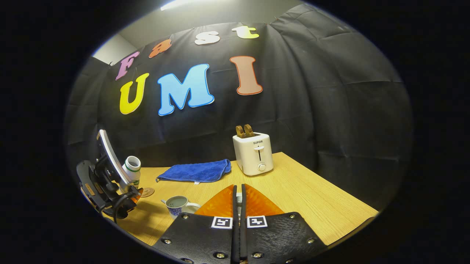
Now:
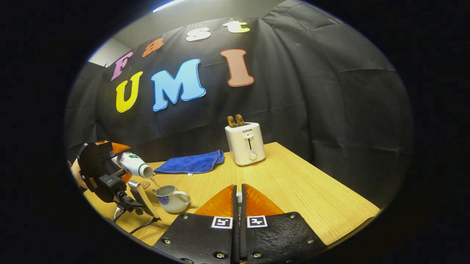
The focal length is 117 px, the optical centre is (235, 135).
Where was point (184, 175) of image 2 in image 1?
[190, 183]
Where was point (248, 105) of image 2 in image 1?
[256, 115]
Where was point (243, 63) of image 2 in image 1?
[252, 71]
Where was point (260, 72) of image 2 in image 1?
[269, 80]
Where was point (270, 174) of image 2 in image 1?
[279, 185]
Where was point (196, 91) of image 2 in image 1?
[204, 98]
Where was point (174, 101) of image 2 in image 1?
[181, 107]
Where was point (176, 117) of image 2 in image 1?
[182, 123]
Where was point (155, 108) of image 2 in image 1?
[160, 113]
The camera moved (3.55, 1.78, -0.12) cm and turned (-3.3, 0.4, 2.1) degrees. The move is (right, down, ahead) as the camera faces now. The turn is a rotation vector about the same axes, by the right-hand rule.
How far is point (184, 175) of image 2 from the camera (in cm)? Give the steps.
Same point in image 1: (190, 183)
Lens distortion: too large to triangulate
Estimated depth ~ 43.5 cm
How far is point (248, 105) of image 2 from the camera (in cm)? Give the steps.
Same point in image 1: (256, 115)
Lens distortion: too large to triangulate
Estimated depth ~ 65.7 cm
